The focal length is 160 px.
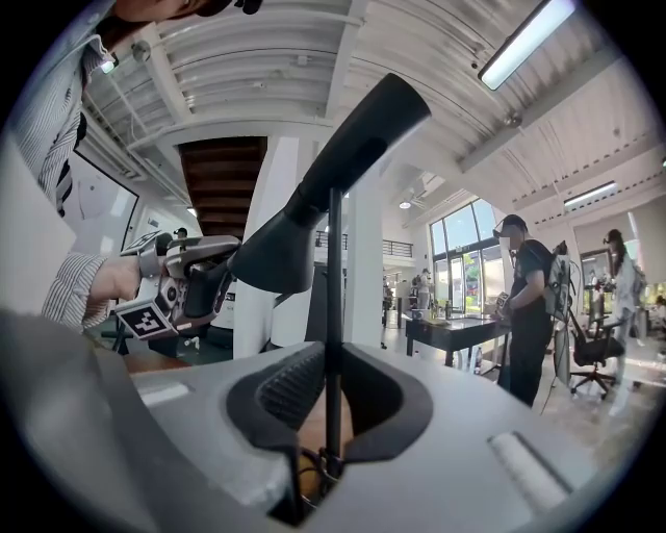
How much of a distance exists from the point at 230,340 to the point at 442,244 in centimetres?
844.0

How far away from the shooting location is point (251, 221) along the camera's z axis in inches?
47.57

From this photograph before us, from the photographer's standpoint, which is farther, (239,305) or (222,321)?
(222,321)

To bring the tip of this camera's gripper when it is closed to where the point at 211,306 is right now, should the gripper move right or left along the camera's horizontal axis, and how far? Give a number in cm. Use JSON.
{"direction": "left", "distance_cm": 15.4}

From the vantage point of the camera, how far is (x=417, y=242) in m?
7.129

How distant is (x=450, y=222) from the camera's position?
6.228 meters

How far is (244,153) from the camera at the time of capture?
5.317 ft

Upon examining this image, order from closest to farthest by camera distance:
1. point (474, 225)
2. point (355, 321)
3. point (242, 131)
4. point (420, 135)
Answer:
point (355, 321)
point (242, 131)
point (420, 135)
point (474, 225)

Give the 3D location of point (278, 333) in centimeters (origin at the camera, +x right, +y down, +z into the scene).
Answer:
(-52.9, 65.4, 140.2)

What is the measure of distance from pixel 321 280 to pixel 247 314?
2.334ft

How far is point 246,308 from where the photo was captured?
3.613ft

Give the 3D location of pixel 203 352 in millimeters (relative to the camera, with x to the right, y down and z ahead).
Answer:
(-1358, 907, 1244)

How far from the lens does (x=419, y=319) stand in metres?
1.165

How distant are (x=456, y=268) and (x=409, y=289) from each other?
237.0 cm

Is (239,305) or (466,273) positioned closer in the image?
(239,305)

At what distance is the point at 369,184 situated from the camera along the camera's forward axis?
3.973ft

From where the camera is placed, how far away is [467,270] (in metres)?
5.257

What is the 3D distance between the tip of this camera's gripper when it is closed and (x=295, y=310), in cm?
143.1

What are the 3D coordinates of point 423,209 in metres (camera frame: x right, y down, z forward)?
(4.427, -2.767, 6.936)

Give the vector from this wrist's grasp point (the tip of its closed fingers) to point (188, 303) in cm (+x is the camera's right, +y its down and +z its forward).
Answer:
(-18.5, -0.3, 5.7)

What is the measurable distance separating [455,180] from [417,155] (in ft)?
2.499

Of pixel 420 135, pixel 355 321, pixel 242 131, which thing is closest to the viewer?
pixel 355 321

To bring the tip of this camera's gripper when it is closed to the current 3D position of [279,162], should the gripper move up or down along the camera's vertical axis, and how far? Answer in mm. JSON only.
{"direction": "up", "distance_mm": 1257}

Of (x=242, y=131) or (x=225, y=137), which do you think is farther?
(x=225, y=137)

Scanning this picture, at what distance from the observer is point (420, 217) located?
7046 millimetres

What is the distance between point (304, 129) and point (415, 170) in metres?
5.311

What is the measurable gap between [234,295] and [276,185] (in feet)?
4.537
